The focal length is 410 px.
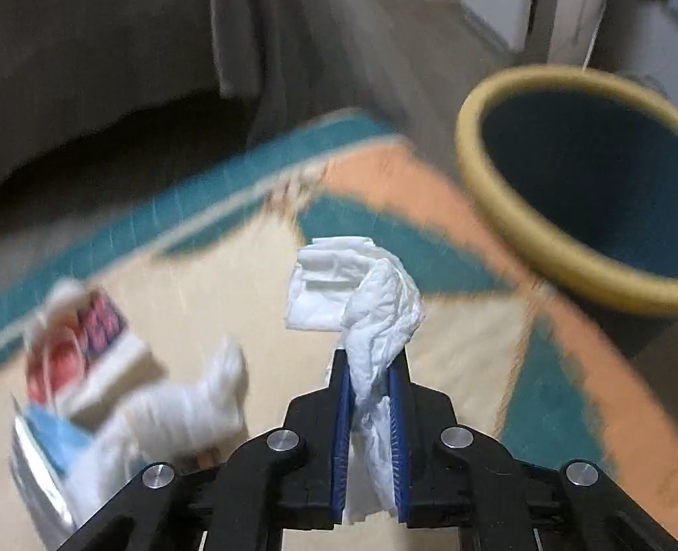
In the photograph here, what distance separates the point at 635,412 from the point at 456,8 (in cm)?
134.3

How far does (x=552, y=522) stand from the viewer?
61 millimetres

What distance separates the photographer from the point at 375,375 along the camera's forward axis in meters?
0.108

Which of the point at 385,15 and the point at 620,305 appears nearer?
the point at 620,305

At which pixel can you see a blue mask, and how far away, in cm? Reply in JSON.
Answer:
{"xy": [55, 439], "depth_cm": 15.5}

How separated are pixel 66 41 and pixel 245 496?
0.688m

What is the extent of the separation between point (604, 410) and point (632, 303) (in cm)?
5.7

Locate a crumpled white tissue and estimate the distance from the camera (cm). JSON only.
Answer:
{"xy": [364, 300], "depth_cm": 11.8}

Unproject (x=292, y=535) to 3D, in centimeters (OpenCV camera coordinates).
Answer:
(-2.3, 11.8, 15.7)

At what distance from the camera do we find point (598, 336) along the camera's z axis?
18.8 centimetres

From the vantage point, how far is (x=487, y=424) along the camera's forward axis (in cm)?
17.1

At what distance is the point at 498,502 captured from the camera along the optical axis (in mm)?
58

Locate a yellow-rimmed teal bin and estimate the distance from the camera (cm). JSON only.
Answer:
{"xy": [608, 194], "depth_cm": 36.2}

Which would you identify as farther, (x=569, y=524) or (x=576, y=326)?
(x=576, y=326)

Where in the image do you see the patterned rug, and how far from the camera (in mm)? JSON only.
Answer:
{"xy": [469, 352], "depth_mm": 192}

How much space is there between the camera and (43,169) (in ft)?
2.463

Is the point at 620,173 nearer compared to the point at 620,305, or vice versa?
the point at 620,305

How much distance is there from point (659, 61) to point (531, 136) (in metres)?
0.666

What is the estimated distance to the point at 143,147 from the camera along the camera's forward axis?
0.733 metres

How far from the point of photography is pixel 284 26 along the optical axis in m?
0.528

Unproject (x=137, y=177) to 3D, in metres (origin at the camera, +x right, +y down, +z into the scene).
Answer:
(-0.380, -0.179, 0.682)
